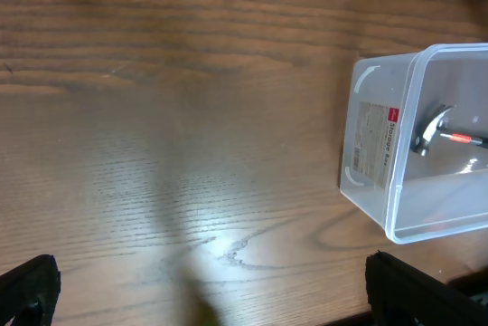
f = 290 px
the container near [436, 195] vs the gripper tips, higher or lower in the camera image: higher
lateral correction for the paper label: 15.1 centimeters right
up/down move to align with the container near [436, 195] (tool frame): 15.3 centimeters down
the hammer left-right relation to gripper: right
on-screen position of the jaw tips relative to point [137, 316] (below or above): above
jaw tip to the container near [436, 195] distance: 45.0 centimeters
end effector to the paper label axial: 20.5 centimeters
